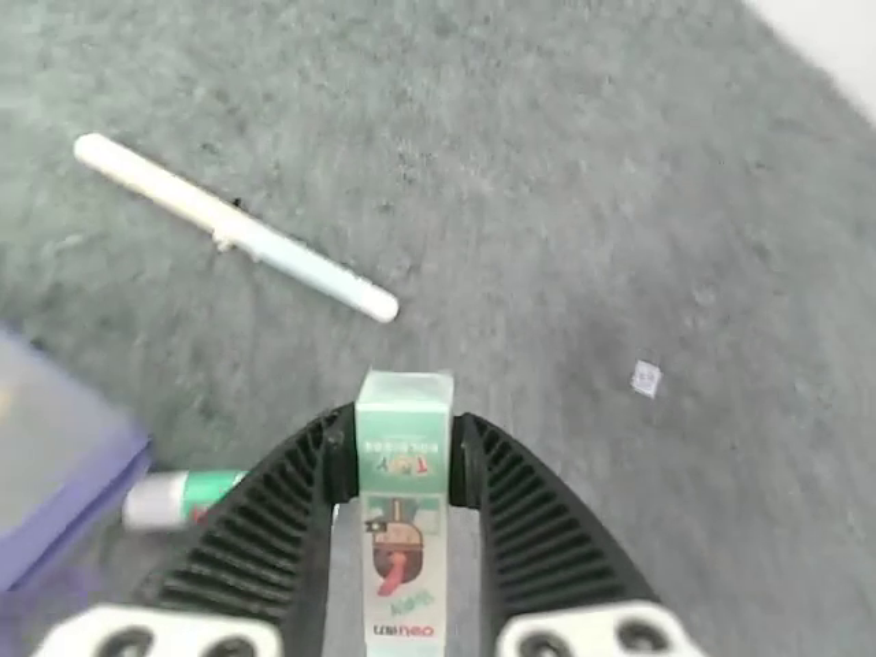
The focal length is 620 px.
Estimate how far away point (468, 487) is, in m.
0.12
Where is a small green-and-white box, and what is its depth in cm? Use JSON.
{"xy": [400, 474], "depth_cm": 12.8}
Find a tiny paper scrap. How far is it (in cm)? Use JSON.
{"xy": [645, 378], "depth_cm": 29.4}
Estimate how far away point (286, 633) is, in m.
0.08
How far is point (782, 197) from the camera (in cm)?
31.1
